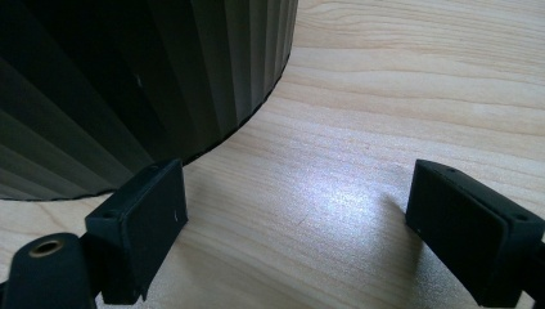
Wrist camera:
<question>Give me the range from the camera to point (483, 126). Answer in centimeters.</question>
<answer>11.9</answer>
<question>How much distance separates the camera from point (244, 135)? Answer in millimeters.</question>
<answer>116</answer>
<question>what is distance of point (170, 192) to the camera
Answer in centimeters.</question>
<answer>7.5</answer>
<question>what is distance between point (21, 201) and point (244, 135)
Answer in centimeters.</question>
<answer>8.6</answer>
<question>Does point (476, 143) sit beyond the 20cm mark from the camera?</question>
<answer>no</answer>
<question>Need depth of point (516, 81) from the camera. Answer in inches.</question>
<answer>5.2</answer>
